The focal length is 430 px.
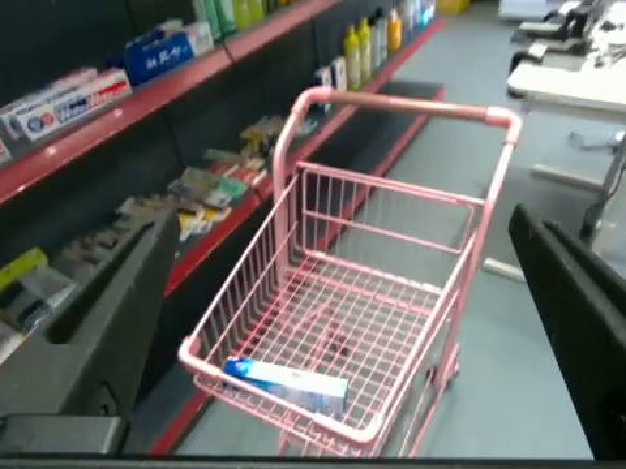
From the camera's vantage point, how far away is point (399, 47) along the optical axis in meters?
1.948

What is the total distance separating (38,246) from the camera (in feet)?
3.520

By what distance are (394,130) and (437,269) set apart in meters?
0.774

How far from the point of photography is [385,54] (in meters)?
1.868

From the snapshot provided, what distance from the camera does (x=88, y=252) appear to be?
1.079m

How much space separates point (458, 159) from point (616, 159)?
637mm

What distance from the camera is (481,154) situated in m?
2.128

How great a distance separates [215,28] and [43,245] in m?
0.701

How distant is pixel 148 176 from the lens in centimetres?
128.8

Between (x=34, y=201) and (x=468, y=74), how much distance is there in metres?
2.523

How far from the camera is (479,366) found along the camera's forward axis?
1.351 meters

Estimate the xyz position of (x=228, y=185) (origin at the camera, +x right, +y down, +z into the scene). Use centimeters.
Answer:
(-26.0, -14.6, 129.0)

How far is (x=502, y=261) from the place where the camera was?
1.651 m

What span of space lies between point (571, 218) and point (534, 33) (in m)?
0.873

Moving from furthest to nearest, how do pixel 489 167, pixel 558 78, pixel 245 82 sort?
pixel 489 167 → pixel 245 82 → pixel 558 78

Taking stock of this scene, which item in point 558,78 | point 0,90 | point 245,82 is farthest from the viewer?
point 245,82

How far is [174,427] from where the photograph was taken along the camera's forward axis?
119.2 cm

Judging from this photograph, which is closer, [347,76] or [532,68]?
[532,68]

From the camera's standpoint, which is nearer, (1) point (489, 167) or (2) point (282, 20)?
(2) point (282, 20)

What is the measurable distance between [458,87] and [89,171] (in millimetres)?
2213

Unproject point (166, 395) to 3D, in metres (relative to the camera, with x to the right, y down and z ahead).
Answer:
(-0.434, 0.472, 1.244)

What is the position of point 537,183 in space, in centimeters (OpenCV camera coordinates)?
(101.0, -23.2, 196.4)
